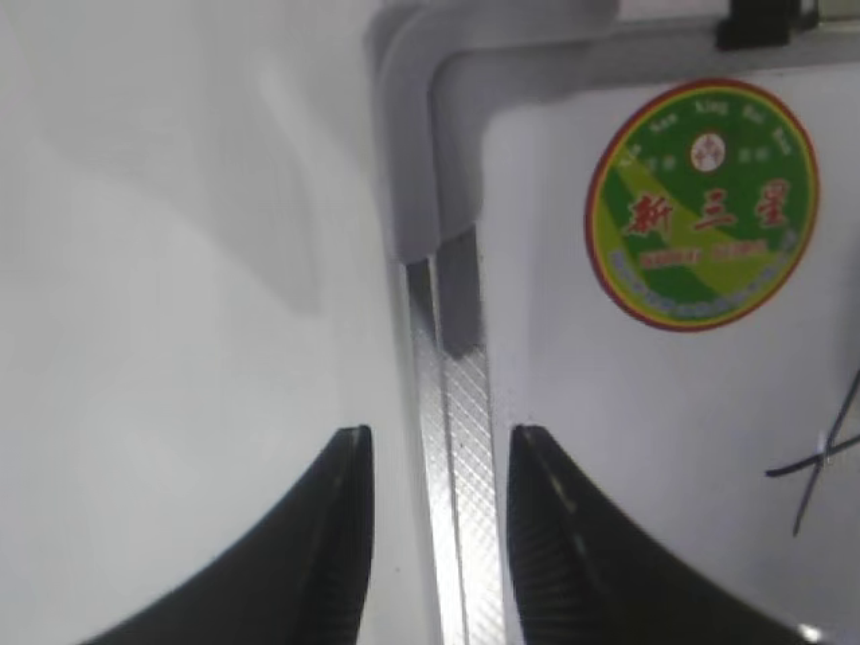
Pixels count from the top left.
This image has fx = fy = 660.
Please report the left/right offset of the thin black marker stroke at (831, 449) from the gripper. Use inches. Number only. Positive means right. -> 4.0
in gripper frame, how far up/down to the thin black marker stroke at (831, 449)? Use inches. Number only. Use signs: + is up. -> -0.9
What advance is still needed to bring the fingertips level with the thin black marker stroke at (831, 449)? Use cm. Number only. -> 5.0
